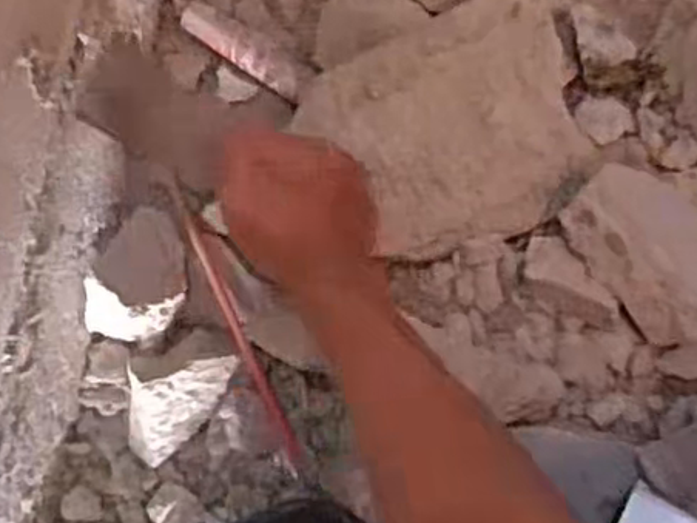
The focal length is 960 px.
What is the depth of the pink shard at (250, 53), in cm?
67.7
